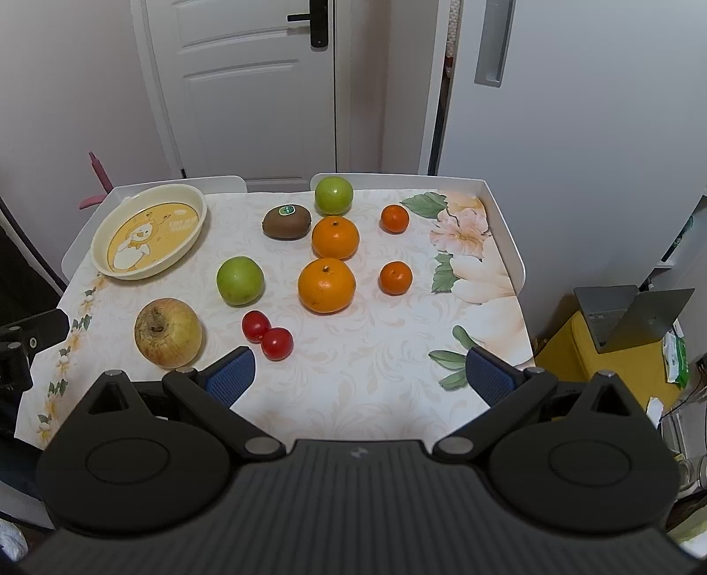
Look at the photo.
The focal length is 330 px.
Estimate the physical length of the kiwi from the picture. Tell me briefly. Around 0.066 m, longest side.
I need to know which is nearer the camera, the green apple at pixel (239, 278) or the kiwi. Tell me briefly. The green apple is in front.
What gripper opening do I need for the kiwi? Tell me briefly. I'd put it at 0.046 m.
